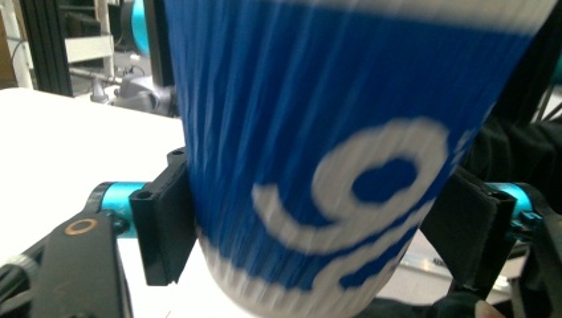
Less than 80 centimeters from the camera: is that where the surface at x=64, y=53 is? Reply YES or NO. NO
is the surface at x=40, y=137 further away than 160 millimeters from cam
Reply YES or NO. YES
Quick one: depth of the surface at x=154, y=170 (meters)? 0.366 meters
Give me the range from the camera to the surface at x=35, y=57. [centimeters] 105.9 centimeters
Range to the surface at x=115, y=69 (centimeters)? 260.9 centimeters
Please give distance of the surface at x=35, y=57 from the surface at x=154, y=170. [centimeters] 109.5 centimeters
